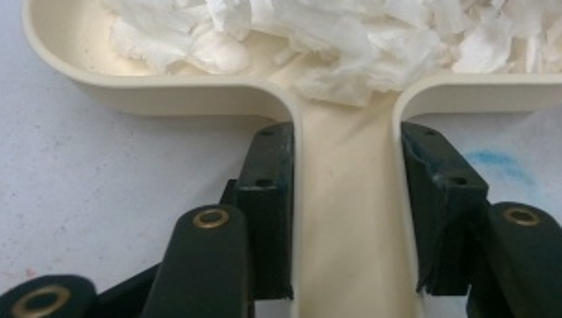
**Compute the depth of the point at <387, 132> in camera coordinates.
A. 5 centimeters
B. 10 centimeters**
B

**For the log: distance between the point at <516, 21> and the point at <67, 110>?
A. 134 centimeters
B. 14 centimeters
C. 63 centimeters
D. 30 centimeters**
B

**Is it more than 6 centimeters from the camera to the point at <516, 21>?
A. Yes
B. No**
A

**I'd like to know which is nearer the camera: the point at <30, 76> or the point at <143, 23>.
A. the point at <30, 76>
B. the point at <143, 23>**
B

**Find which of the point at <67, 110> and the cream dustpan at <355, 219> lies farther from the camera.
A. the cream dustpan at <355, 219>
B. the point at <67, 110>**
B

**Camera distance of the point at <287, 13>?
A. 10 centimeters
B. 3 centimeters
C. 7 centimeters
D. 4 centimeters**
A

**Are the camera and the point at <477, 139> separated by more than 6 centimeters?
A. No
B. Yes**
B

